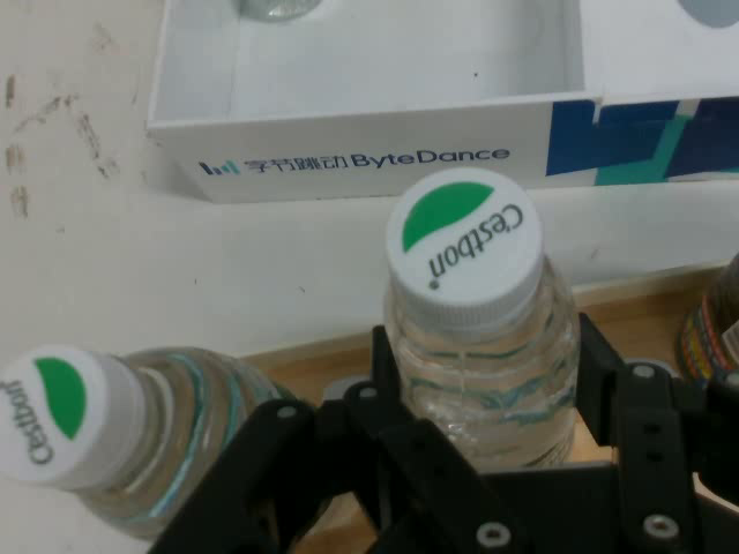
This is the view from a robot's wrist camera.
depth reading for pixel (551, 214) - 35.8 centimetres
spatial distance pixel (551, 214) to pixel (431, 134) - 8.4 centimetres
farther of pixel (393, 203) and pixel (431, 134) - pixel (393, 203)
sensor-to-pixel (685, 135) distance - 31.1 centimetres
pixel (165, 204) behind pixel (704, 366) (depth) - 11.4 centimetres
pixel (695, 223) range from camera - 34.4 centimetres
